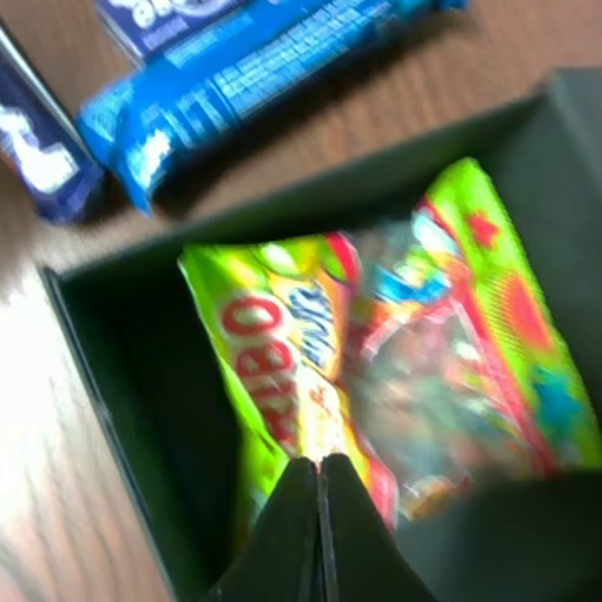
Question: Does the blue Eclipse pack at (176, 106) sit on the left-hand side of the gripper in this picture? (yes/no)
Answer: Yes

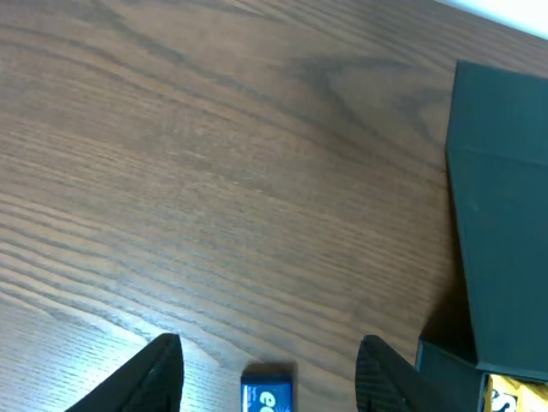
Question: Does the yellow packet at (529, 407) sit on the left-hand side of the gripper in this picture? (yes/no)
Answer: No

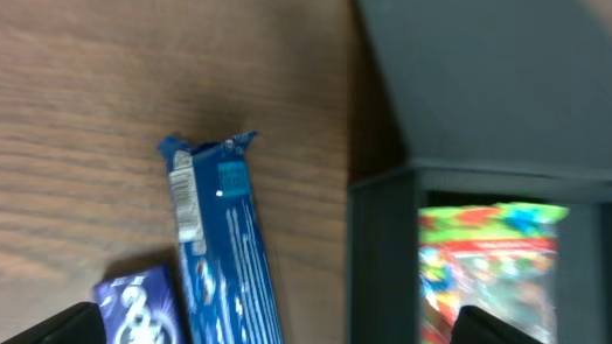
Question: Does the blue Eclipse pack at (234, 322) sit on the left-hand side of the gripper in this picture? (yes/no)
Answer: Yes

